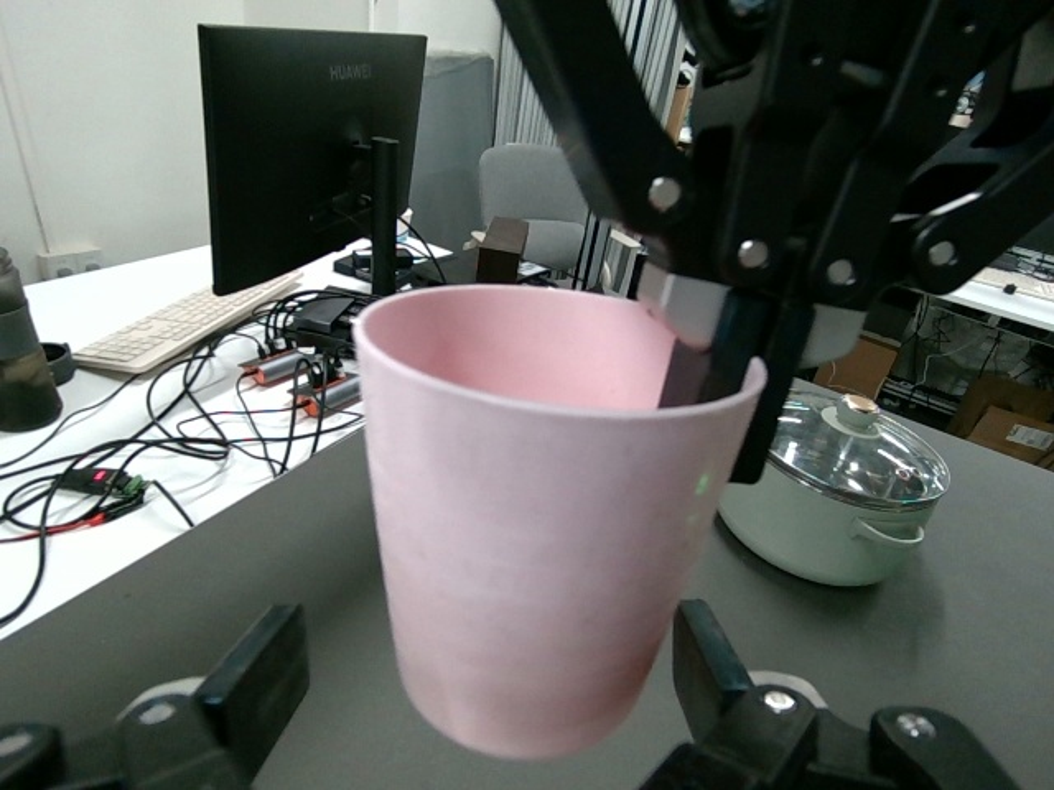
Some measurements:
Is the pink cup narrow enough to grasp if the fingers open to 0.03 m?
A: No
B: Yes
A
If the black monitor at (308, 107) had to go to where the pink cup at (547, 501) is, what would the move be in the camera's left/right, up/down and forward/back directions?
A: left 0.304 m / up 0.414 m / back 0.747 m
B: left 0.304 m / down 0.414 m / back 0.747 m
C: right 0.304 m / up 0.414 m / back 0.747 m
D: right 0.304 m / down 0.414 m / back 0.747 m
D
Hey, in this wrist-cam shot, is the black monitor down or up from the pale keyboard at (152, 341)?
A: up
B: down
A
Does the pot at (840, 506) appear to the left or to the right of the pale keyboard at (152, 341) in the frame?
A: left
B: right
B
From the black monitor, which vertical direction in the image leads to the pot at (840, 506)? Choose up or down.
A: up
B: down
B
Which way, closer to the camera or farther from it, must the pot at (840, 506) be carried to arrive at the pink cup?
A: farther
B: closer
B
